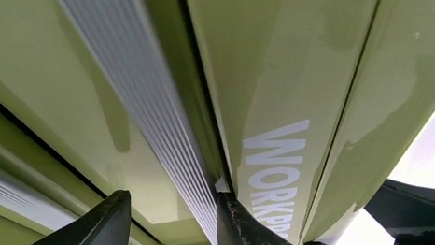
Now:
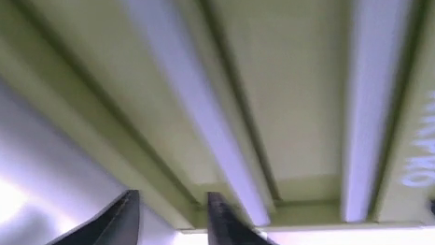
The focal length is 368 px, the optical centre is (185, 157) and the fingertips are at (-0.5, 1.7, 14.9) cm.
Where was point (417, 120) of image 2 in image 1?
[252, 209]
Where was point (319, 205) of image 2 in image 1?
out of view
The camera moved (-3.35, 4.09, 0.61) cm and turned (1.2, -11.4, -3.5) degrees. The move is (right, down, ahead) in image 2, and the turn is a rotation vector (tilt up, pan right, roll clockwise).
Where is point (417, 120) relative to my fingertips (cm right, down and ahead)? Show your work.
In image 1: (252, 209)
Lens distortion: small
Without the rotation = (252, 209) rotated by (-1.2, 11.4, 3.5) degrees = (328, 227)
Parallax in y = 227 - 120 = 107 px
Pixels from centre = 227 - 157 = 70 px
Depth = (focal length · move down - pixels from centre · move ahead) / parallax = (368 · 4.09 - 70 · 0.61) / 107 = (1505.12 - 42.7) / 107 = 1462.42 / 107 = 13.7 cm
Right of the camera ≈ 8.8 cm
Down from the camera ≈ -1.4 cm
Offset = (right, down, depth) - fingertips = (8.8, -1.4, 13.7) - (-0.5, 1.7, 14.9) = (9.3, -3.1, -1.2) cm
Between the fingers? no
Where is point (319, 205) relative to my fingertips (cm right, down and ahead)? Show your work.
In image 1: out of view, so can't triangulate
Depth by eye ≈ 25.6 cm
Right of the camera = (x - centre x) · depth / focal length = (319 - 185) · 25.6 / 368 = 9.3 cm
Down from the camera = (y - centre y) · depth / focal length = (205 - 157) · 25.6 / 368 = 3.3 cm
Offset = (right, down, depth) - fingertips = (9.3, 3.3, 25.6) - (-0.5, 1.7, 14.9) = (9.8, 1.6, 10.7) cm
Between the fingers? no
